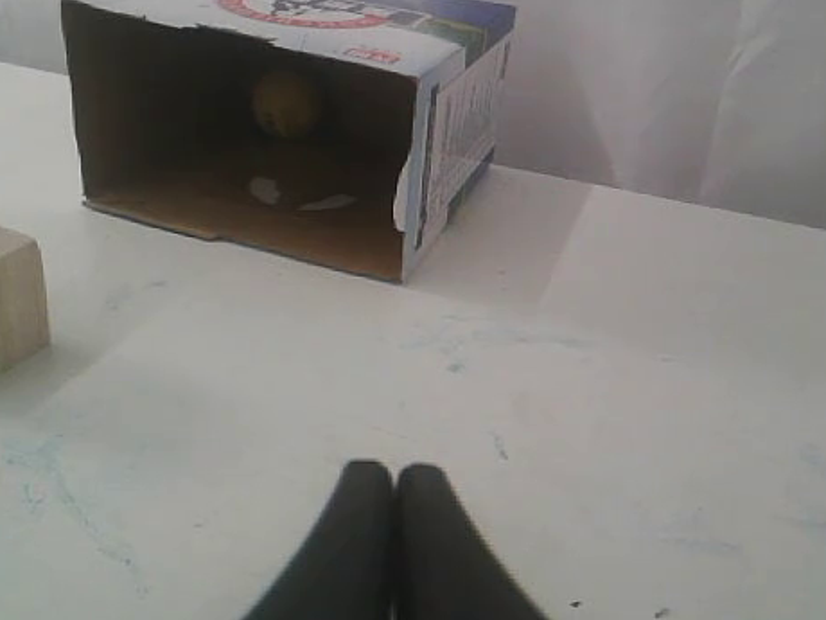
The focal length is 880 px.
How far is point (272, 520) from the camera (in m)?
0.374
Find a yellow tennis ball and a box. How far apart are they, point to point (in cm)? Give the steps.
Yellow tennis ball: pixel (288, 99), depth ~ 72.7 cm
Box: pixel (171, 58), depth ~ 66.4 cm
Gap in the image plane ~ 8.1 cm
Depth gap = 72.7 - 66.4 = 6.3 cm
Distance = sqrt(gap in the image plane**2 + depth gap**2) = sqrt(8.1**2 + 6.3**2) = 10.3 cm
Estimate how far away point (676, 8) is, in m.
0.717
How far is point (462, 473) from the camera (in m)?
0.409
